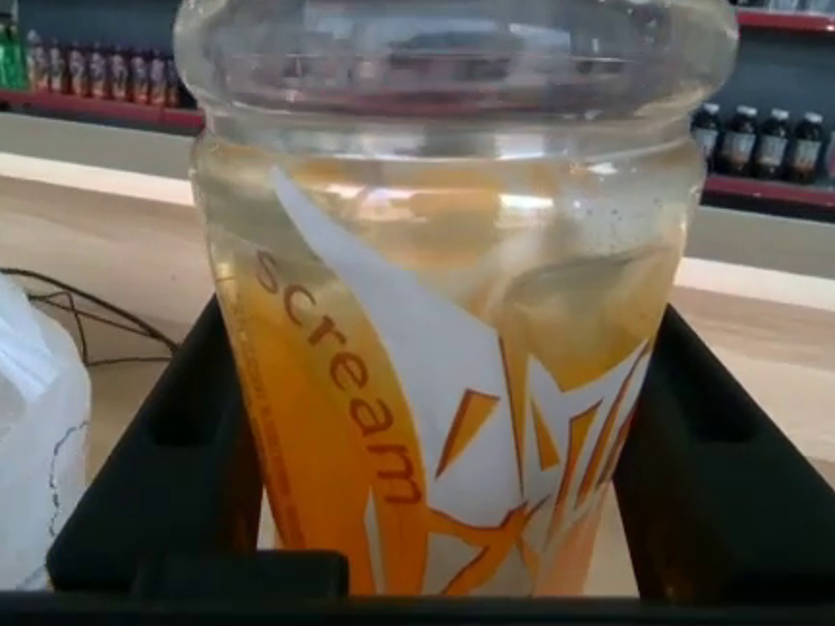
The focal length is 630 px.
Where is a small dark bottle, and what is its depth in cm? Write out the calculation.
Pixel: (776, 130)
Edge pixels: (765, 179), (779, 111)
Span in pixels = √((779 - 765)² + (179 - 111)²) = 69 px
Actual span ≈ 18.2 cm
Distance from the camera = focal length · actual span / span in pixels = 630 · 18.2 / 69 = 166.2 cm
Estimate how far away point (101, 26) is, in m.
2.203
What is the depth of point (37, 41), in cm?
205.7
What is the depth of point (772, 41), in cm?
174.7
